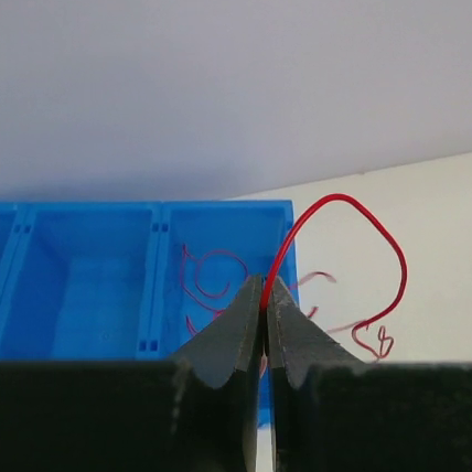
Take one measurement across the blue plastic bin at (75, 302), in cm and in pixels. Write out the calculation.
Actual span ≈ 14.9 cm
Edges: (9, 281), (152, 281)
Span in pixels = 152 - 9 = 143 px
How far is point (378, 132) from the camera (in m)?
0.61
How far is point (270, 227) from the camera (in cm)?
53.6
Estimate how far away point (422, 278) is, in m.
0.59
